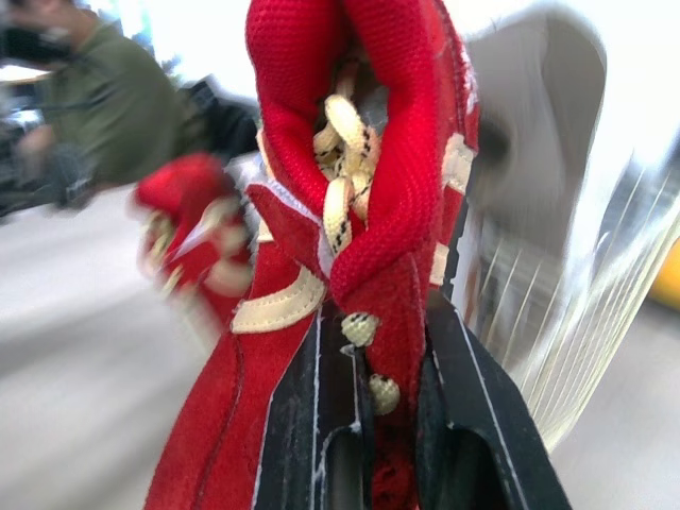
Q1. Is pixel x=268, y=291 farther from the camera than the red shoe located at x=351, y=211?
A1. Yep.

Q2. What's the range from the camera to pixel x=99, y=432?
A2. Roughly 29.6 centimeters.

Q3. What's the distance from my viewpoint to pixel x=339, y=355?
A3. Around 6.5 centimeters.

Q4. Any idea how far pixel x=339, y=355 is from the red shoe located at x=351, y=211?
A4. Roughly 2.5 centimeters in a straight line.

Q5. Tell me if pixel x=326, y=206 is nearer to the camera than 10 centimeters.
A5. Yep.

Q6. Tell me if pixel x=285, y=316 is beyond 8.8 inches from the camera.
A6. Nope.

